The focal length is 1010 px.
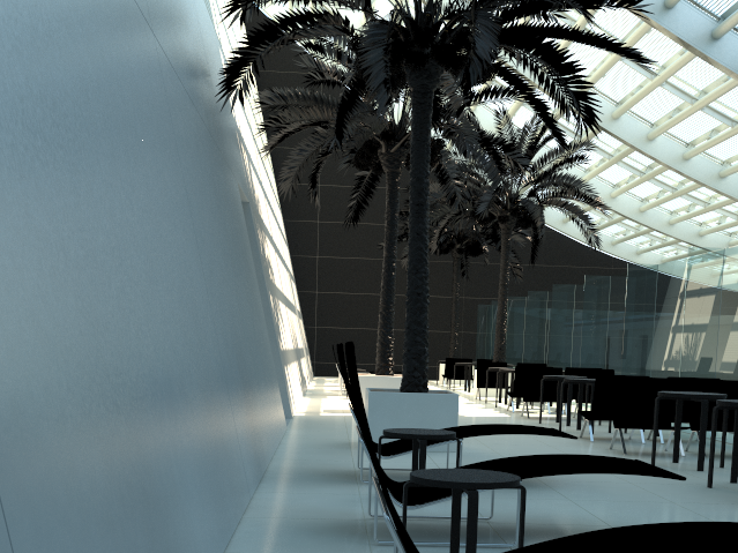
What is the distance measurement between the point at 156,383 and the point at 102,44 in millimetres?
1669

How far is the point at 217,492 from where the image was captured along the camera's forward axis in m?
5.54

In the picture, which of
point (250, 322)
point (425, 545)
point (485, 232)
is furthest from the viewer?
point (485, 232)

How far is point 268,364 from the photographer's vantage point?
12253 mm

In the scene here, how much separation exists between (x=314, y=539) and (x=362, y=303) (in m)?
30.6

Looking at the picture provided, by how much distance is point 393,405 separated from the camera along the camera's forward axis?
11009mm

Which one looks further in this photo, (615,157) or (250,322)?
(615,157)

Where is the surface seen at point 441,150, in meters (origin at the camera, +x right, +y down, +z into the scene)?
(1.31, -2.21, 18.87)

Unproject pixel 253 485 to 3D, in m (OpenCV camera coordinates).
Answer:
(-0.88, 1.57, 7.53)

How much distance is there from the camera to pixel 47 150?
3.41 metres

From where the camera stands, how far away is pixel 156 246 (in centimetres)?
530

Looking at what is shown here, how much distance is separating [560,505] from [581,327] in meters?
14.8

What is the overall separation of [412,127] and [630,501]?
558 centimetres

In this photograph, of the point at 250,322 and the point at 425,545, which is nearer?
the point at 425,545

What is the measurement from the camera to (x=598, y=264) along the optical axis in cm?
3674

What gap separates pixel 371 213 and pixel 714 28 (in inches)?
765

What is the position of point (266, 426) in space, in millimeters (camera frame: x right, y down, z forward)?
(-1023, 1475, 9925)

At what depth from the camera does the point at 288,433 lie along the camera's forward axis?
12.7 meters

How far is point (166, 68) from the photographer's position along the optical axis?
7716 millimetres

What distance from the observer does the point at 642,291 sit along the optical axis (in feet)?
55.5

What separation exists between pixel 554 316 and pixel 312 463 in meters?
13.9

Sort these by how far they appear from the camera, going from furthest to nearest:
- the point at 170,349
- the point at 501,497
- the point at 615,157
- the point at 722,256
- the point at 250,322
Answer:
the point at 615,157 > the point at 722,256 > the point at 250,322 > the point at 501,497 > the point at 170,349
